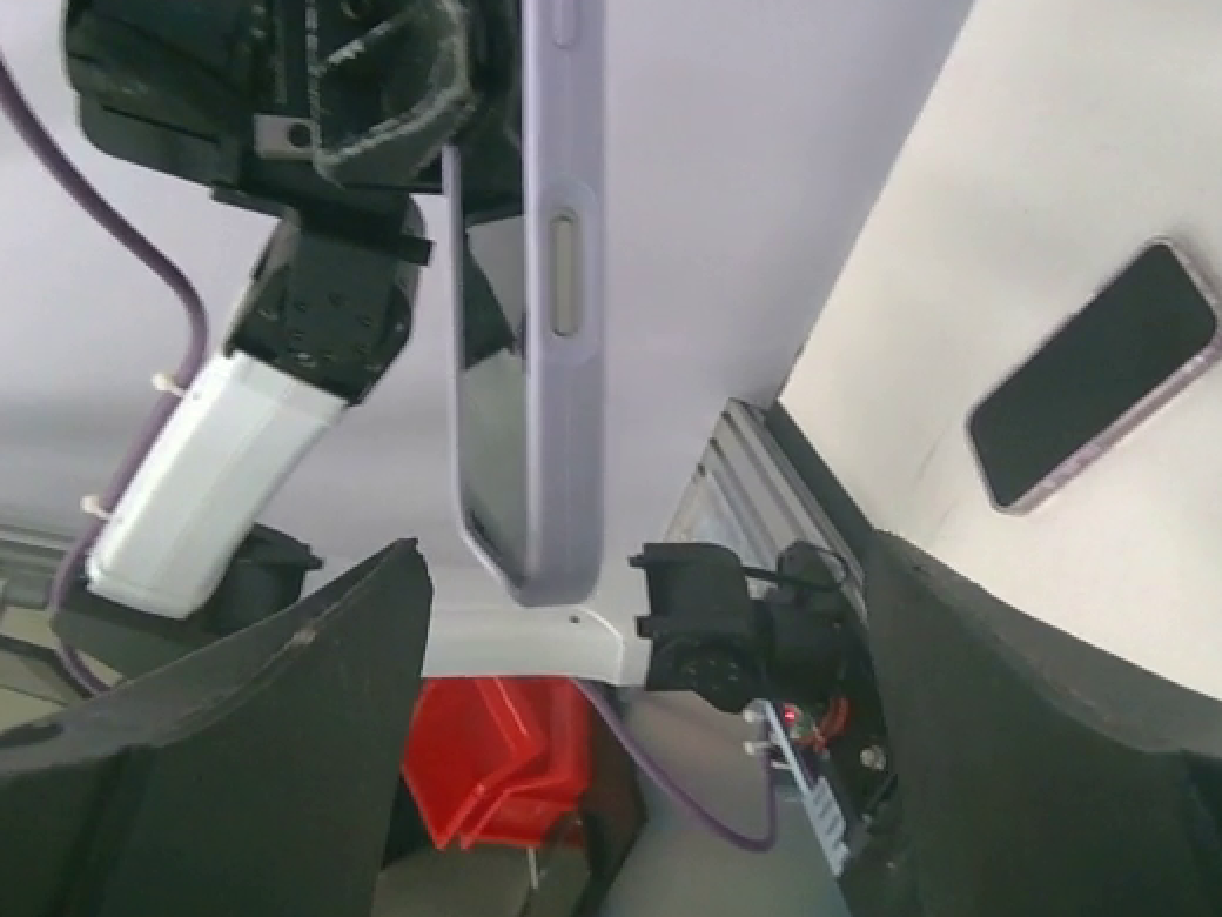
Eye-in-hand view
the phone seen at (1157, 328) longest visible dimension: 15.0 centimetres.
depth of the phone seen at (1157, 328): 43.0 centimetres.
